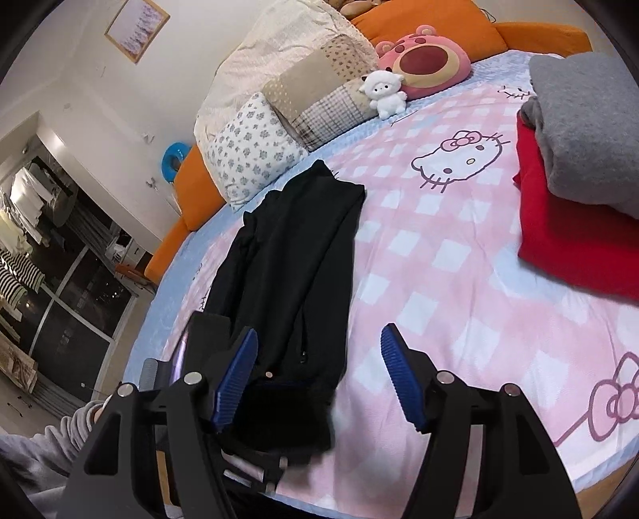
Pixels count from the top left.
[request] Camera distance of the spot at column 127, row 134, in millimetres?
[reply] 1258
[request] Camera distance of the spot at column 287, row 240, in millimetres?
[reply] 426
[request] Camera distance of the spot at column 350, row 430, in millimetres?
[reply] 178
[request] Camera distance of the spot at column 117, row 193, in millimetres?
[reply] 1260
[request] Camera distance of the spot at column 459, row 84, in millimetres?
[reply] 530
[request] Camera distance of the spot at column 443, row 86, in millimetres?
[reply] 576
